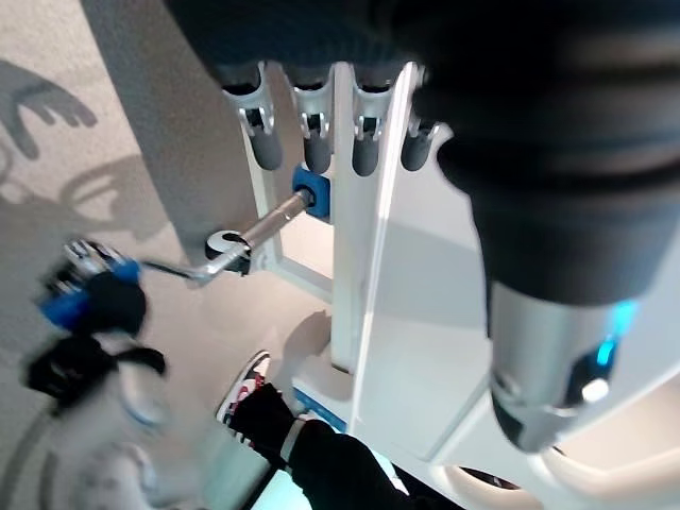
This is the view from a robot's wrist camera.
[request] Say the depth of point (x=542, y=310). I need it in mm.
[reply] Looks like 61 mm.
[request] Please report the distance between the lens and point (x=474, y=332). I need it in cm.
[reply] I'd say 18.2 cm.
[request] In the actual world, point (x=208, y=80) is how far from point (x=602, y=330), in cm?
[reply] It's about 33.7 cm.
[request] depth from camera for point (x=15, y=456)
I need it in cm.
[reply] Roughly 28.1 cm.
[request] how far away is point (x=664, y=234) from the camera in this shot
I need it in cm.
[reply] Point (x=664, y=234) sits about 4.9 cm away.
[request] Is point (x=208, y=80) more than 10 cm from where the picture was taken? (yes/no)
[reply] yes
